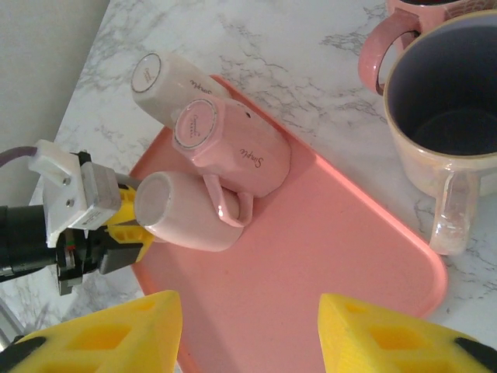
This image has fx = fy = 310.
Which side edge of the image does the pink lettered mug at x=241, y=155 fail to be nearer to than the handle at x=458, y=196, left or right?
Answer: right
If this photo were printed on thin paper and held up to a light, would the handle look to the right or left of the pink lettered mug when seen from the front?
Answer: right
